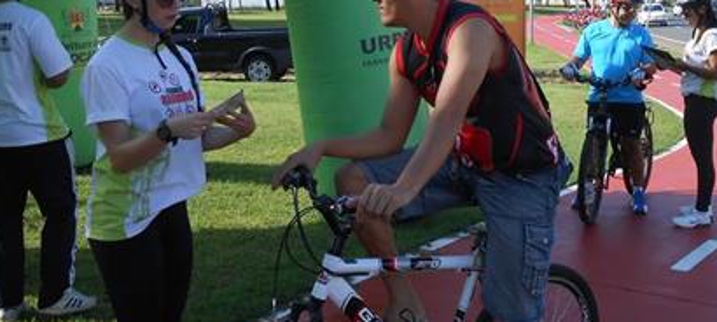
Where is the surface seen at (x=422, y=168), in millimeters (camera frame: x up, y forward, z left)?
(-23, 2791, -191)

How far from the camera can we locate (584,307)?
3.84m

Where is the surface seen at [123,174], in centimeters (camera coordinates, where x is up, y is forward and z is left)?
(-4, 308, 76)

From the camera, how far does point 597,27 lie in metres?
7.18

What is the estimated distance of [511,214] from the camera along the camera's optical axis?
307 cm

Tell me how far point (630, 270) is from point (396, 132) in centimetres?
320

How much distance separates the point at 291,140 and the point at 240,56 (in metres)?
9.62

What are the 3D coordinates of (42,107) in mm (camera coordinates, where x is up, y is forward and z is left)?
(273, 4875, 1601)

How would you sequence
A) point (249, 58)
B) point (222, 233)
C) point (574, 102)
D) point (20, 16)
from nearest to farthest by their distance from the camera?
point (20, 16), point (222, 233), point (574, 102), point (249, 58)

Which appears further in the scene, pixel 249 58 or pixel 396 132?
pixel 249 58

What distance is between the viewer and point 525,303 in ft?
10.2

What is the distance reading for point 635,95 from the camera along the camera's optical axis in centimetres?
712

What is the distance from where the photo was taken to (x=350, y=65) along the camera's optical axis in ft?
21.9

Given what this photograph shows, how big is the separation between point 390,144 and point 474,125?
0.38m

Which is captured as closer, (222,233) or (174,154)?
(174,154)

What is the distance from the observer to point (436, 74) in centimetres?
302

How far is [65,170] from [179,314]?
194 cm

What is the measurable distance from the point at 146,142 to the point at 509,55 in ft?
3.81

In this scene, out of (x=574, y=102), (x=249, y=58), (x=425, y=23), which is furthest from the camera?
(x=249, y=58)

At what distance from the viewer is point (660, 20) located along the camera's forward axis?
55.9m

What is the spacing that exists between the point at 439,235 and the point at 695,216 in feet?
6.60

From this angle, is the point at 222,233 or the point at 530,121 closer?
the point at 530,121

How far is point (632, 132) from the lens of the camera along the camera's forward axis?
7.20 meters
